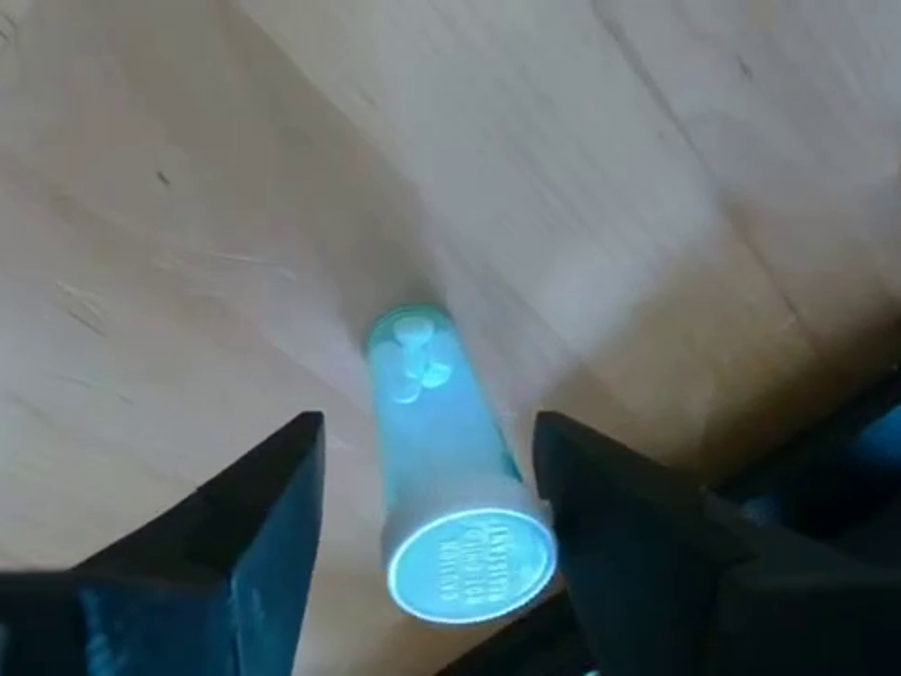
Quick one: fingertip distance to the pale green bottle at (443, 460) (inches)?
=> 0.3 inches
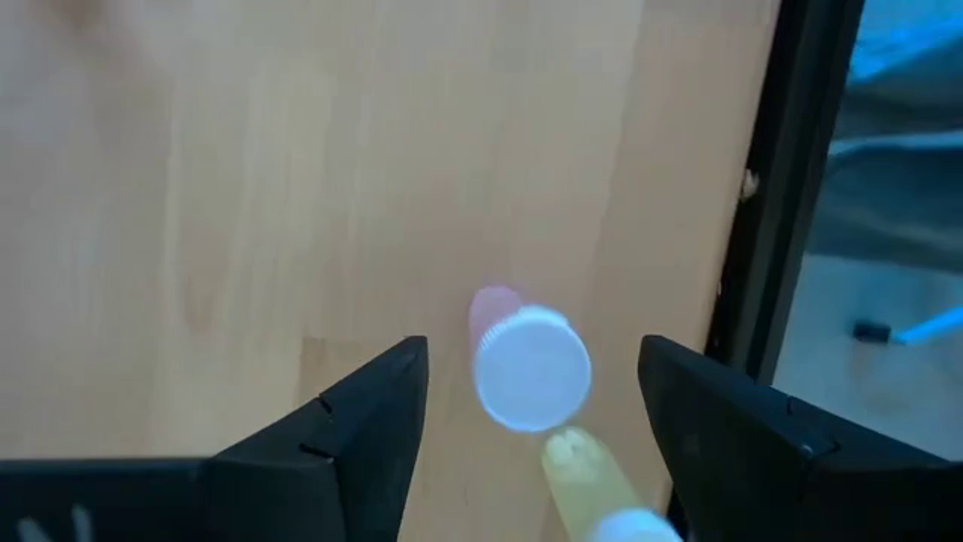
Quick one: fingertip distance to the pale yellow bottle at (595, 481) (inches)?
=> 2.3 inches
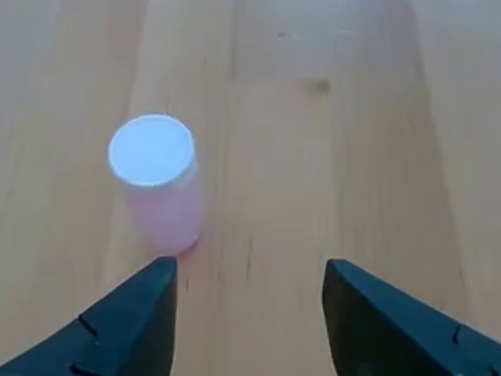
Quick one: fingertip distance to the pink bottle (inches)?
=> 2.4 inches
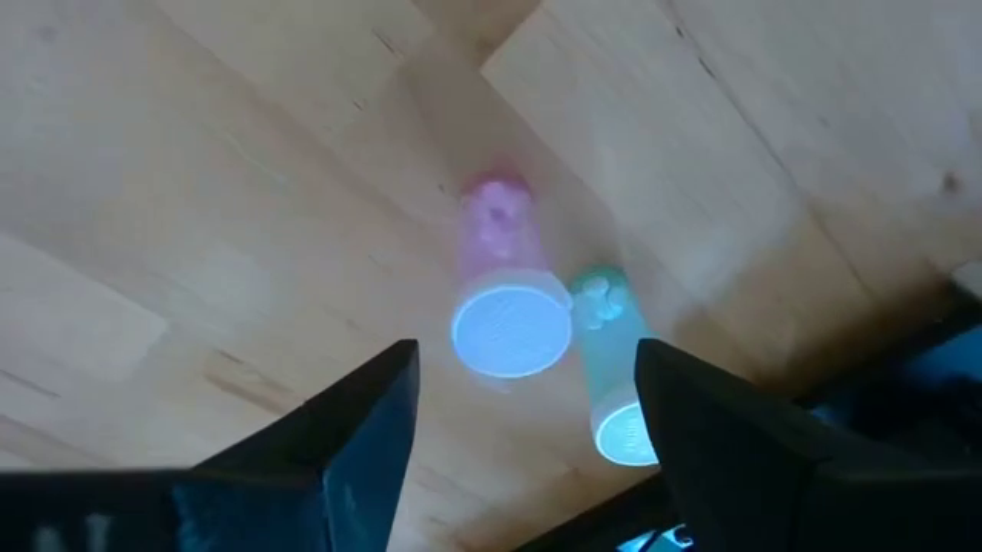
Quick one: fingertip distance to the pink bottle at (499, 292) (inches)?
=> 0.7 inches
